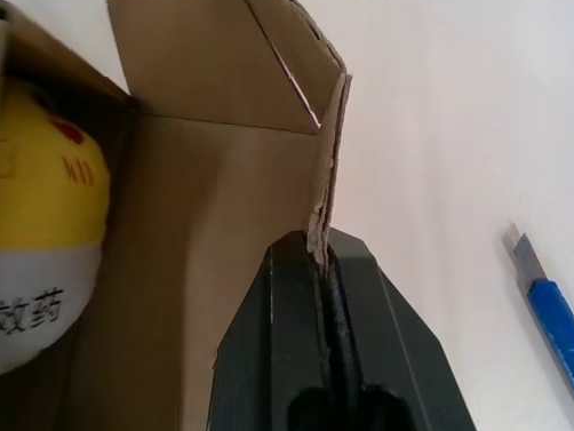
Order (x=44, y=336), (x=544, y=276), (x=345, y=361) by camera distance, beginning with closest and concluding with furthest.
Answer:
(x=345, y=361), (x=44, y=336), (x=544, y=276)

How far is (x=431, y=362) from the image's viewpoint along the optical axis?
0.204ft

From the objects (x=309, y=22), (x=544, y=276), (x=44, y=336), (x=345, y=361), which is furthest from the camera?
(x=544, y=276)

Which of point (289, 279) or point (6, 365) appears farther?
point (6, 365)

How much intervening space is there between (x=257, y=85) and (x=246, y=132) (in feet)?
0.06

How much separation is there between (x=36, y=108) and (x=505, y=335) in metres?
0.19

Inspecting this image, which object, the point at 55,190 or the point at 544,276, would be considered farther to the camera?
the point at 544,276

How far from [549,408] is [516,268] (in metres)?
0.06

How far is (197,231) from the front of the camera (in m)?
0.14

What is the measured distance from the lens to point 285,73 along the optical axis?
0.11 meters

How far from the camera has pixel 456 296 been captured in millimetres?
186

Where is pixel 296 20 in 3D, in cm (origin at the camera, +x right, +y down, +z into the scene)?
(0.2, -3.9, 8.9)

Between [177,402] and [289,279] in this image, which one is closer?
[289,279]

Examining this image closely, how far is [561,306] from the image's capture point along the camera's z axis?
0.18 metres

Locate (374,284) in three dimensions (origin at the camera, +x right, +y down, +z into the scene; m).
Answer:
(0.013, 0.011, 0.070)

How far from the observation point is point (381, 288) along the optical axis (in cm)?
6.9

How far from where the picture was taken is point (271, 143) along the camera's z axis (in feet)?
0.42

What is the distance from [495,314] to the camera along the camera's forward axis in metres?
0.19

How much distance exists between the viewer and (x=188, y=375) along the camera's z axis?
12.6cm

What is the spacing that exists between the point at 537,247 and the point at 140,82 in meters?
0.17

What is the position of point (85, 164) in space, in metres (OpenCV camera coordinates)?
(-0.055, -0.014, 0.121)

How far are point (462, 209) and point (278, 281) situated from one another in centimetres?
14.3
